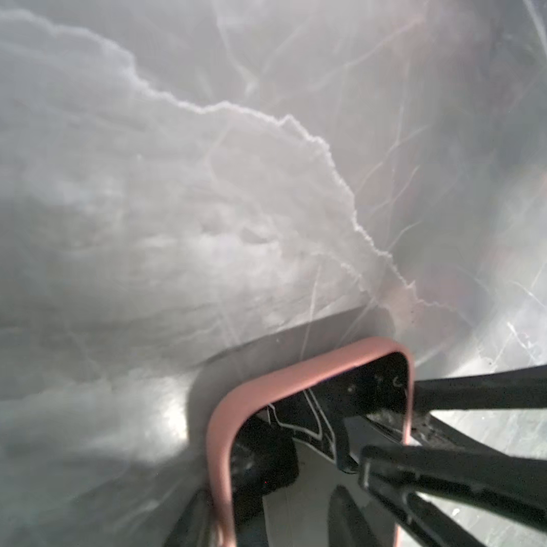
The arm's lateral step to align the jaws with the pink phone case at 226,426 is 1 cm to the left.
